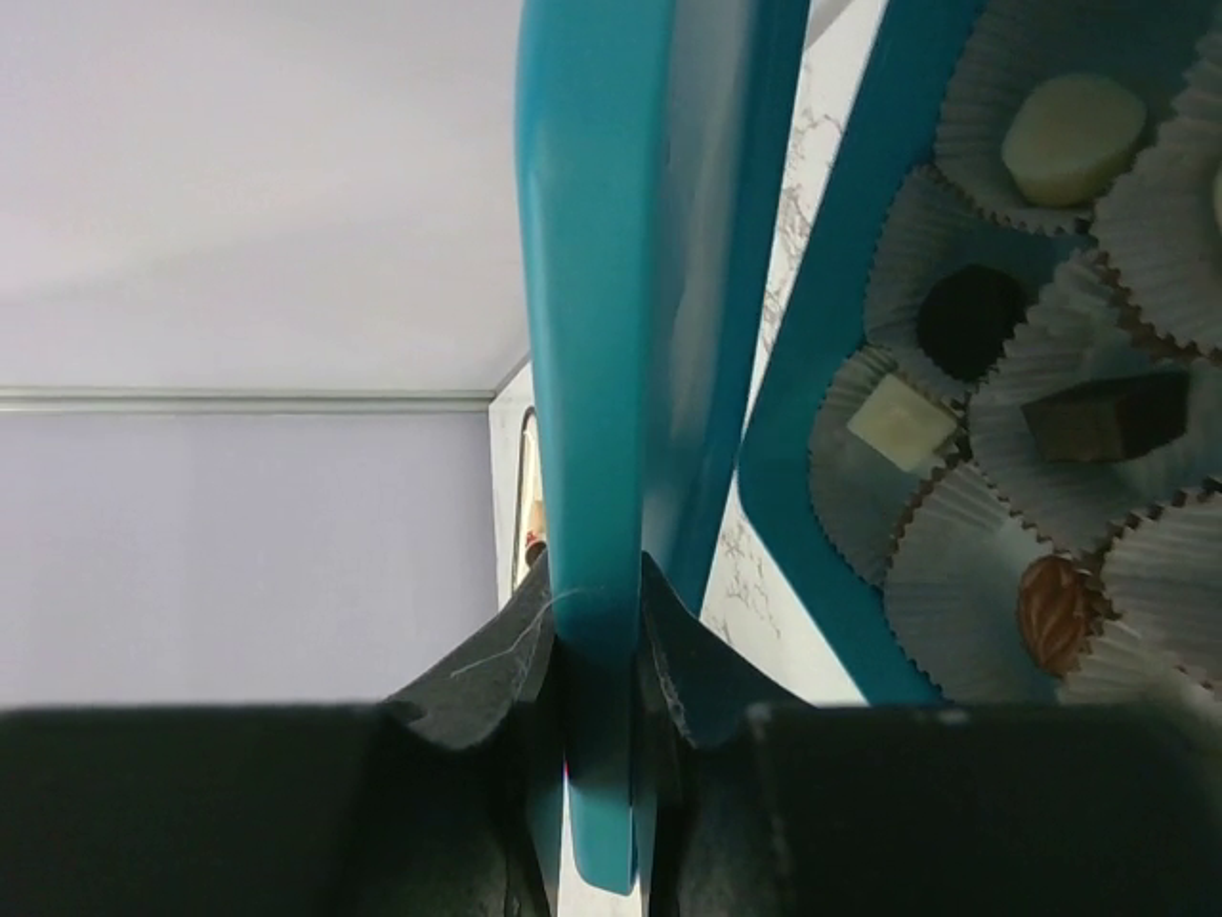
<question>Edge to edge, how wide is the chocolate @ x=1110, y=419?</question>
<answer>0.7 in.</answer>
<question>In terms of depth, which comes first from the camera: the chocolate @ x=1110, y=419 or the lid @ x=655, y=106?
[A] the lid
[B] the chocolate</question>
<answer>A</answer>
